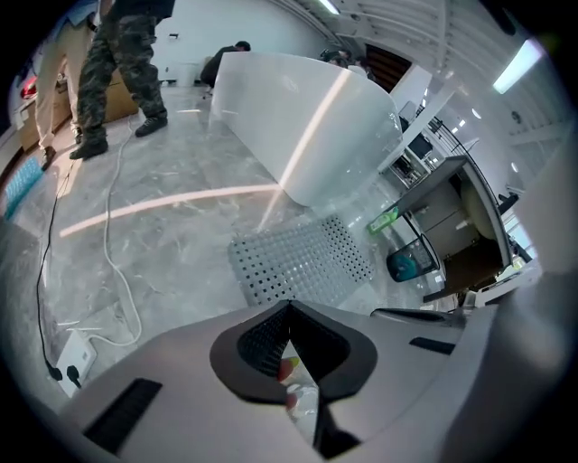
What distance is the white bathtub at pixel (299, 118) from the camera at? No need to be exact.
~0.46 m
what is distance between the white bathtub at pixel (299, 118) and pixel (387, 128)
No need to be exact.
~0.37 m
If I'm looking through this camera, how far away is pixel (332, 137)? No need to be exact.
~0.42 m
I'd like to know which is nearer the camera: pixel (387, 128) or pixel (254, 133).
pixel (387, 128)
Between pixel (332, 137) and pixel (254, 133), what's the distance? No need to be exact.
~0.51 m
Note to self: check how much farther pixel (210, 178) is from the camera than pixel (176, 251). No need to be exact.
~0.20 m
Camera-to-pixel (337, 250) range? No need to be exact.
~0.60 m
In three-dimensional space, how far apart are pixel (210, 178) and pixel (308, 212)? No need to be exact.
~0.48 m
